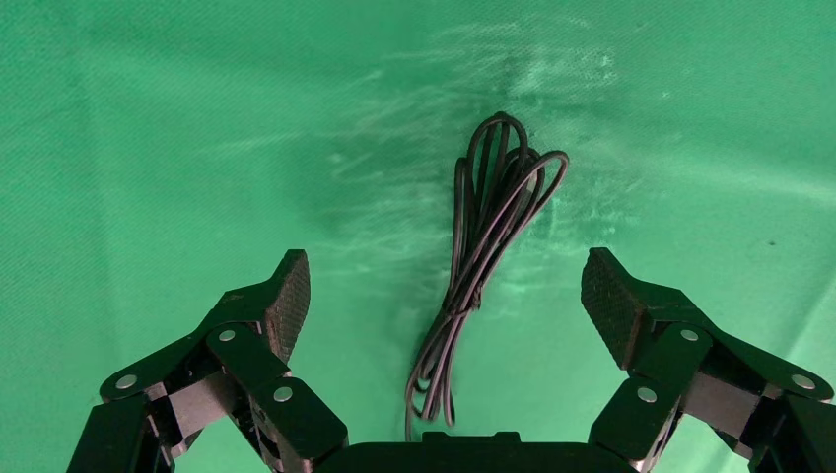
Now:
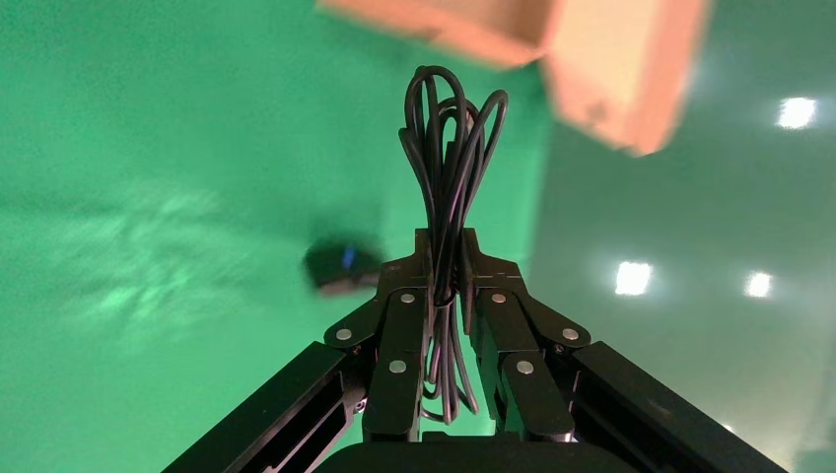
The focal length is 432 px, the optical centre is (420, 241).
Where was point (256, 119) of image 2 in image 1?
out of view
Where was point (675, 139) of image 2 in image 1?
out of view
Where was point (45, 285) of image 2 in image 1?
[306, 219]
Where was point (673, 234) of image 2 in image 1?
out of view
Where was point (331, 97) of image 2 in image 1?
out of view
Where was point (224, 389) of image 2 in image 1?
[547, 398]
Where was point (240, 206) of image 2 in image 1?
[635, 77]
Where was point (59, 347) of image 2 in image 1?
[323, 320]
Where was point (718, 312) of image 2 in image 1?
out of view
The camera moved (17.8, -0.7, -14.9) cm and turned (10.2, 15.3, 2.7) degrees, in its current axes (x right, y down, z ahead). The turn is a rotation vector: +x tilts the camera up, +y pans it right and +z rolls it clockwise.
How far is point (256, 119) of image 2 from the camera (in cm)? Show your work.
Same point in image 1: out of view, so can't triangulate
Estimated depth: about 33.8 cm
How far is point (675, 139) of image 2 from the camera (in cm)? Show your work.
Same point in image 1: out of view, so can't triangulate
Estimated depth: about 48.8 cm
